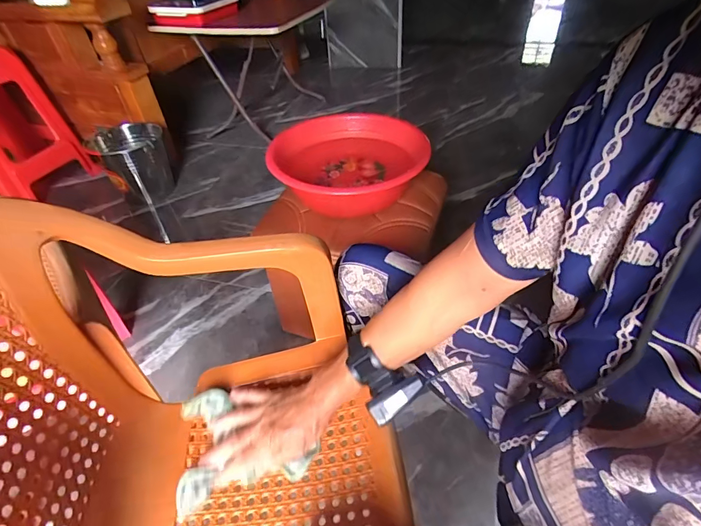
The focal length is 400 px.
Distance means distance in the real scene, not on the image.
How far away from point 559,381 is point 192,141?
1940 millimetres

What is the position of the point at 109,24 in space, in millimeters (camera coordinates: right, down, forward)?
(-863, -853, 1439)

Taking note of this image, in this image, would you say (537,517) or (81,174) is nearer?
(537,517)

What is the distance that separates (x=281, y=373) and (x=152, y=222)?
1.220 metres

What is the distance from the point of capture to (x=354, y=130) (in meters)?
0.904

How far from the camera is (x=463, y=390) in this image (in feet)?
1.639

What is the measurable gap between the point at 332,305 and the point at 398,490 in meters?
0.235

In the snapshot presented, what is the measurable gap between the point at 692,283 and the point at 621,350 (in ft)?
0.262

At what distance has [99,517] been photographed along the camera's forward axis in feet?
1.368

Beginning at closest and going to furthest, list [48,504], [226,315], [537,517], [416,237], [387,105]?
[537,517] < [48,504] < [416,237] < [226,315] < [387,105]

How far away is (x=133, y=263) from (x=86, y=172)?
5.256ft

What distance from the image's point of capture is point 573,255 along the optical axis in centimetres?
28.5

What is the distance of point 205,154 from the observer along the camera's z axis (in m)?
1.789

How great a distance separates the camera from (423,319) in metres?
0.414

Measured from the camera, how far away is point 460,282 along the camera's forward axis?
386mm

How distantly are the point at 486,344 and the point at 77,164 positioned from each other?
73.00 inches

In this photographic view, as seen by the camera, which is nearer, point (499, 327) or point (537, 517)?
point (537, 517)

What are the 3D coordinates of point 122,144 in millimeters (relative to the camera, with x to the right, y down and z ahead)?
(-861, -449, 1523)

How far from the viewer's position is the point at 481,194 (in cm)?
147.3

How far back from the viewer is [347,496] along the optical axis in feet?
1.484

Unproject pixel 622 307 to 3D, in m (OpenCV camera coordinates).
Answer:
(0.164, 0.027, 0.242)

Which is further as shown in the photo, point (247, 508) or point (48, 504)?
point (247, 508)

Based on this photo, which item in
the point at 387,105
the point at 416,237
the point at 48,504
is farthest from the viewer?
the point at 387,105
